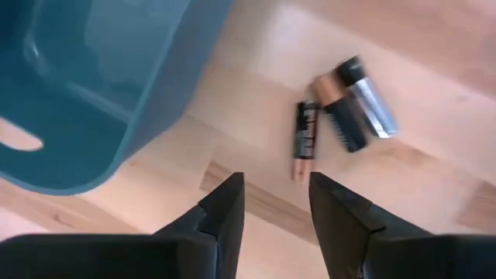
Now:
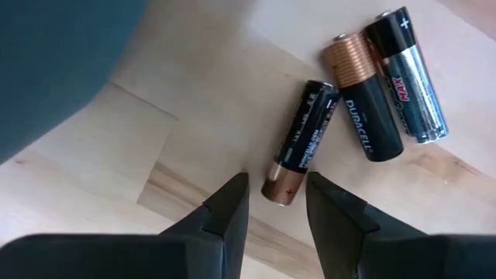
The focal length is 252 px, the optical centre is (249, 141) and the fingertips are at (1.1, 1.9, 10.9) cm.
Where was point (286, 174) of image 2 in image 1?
[295, 161]
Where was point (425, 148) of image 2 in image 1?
[388, 142]
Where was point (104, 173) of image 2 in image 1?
[180, 170]
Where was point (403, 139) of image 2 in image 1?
[368, 136]
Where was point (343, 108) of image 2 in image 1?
[327, 118]
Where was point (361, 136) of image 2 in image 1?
[341, 136]
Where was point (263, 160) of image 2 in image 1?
[280, 154]
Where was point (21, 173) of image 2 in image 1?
[134, 169]
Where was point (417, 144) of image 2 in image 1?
[380, 139]
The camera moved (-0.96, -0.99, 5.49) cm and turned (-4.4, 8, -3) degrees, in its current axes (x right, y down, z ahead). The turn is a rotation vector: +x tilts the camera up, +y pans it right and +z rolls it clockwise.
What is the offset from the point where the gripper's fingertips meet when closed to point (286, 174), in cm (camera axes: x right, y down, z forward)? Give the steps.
Match in image 1: (295, 161)
Lens distortion: small
Corrected for the turn = (295, 161) rotated by (4.4, -8, 3) degrees = (259, 143)
Disparity in y = 143 - 174 = -31 px
Pixels from centre = 143 - 141 = 2 px
Depth = (focal length · move down - pixels from centre · move ahead) / disparity = (252 · (-0.99) - 2 · 5.49) / (-31) = (-249.48 - 10.98) / (-31) = -260.46 / (-31) = 8.4 cm
Right of the camera = (x - centre x) · depth / focal length = (286 - 249) · 8.4 / 252 = 1.2 cm
Down from the camera = (y - centre y) · depth / focal length = (174 - 141) · 8.4 / 252 = 1.1 cm
Offset = (right, down, depth) - fingertips = (1.2, 1.1, 8.4) - (1.1, 1.9, 10.9) = (0.1, -0.8, -2.5) cm
If I closed now, would that point be between the fingertips? maybe
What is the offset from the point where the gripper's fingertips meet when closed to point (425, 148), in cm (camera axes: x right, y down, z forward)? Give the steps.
Match in image 1: (388, 142)
Lens distortion: small
Corrected for the turn = (388, 142) rotated by (4.4, -8, 3) degrees = (346, 129)
Disparity in x = 346 - 425 = -79 px
Pixels from centre = 346 - 249 = 97 px
Depth = (focal length · move right - pixels from centre · move ahead) / disparity = (252 · (-0.96) - 97 · 5.49) / (-79) = (-241.92 - 532.53) / (-79) = -774.45 / (-79) = 9.8 cm
Right of the camera = (x - centre x) · depth / focal length = (425 - 249) · 9.8 / 252 = 6.8 cm
Down from the camera = (y - centre y) · depth / focal length = (148 - 141) · 9.8 / 252 = 0.3 cm
Offset = (right, down, depth) - fingertips = (6.8, 0.3, 9.8) - (1.1, 1.9, 10.9) = (5.7, -1.6, -1.1) cm
If I closed now, would that point be between the fingertips? no
